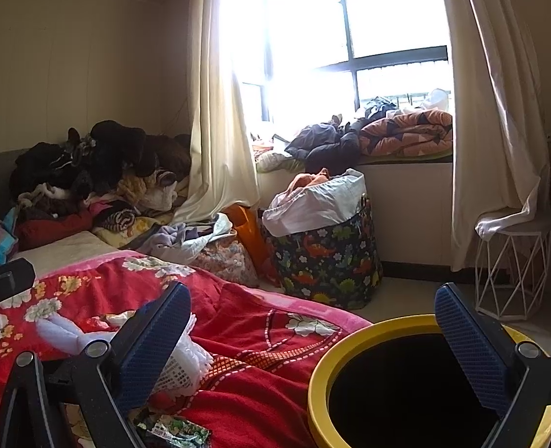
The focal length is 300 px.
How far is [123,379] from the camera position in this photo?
0.07 metres

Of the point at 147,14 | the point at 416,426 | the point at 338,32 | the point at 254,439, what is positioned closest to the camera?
the point at 254,439

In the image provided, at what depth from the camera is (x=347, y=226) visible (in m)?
1.26

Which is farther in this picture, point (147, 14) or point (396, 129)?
point (147, 14)

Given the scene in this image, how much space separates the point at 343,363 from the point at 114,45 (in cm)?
304.2

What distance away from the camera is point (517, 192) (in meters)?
0.90

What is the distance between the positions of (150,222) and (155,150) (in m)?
0.50

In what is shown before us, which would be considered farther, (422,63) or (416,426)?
(422,63)

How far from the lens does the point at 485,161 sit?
1.03m

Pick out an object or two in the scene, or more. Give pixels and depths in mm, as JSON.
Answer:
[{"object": "small dark green snack packet", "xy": [174, 430], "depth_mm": 227}]

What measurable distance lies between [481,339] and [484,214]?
4.183ft

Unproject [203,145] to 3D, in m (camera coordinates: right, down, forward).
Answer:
(-0.478, -0.499, 1.879)

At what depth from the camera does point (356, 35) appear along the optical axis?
1997 mm

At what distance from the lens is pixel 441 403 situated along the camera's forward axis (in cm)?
33.3

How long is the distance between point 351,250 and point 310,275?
221 mm

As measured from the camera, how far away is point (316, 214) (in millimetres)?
1255

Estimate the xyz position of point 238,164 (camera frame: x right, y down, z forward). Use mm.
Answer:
(-248, -383, 1940)

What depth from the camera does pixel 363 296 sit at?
4.447 feet
